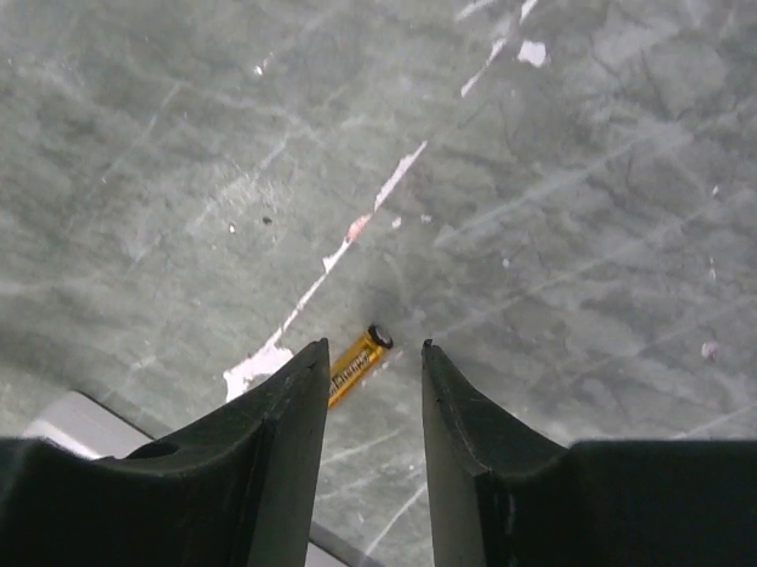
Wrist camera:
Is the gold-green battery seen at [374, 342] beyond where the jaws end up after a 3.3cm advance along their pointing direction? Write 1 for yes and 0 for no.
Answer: 0
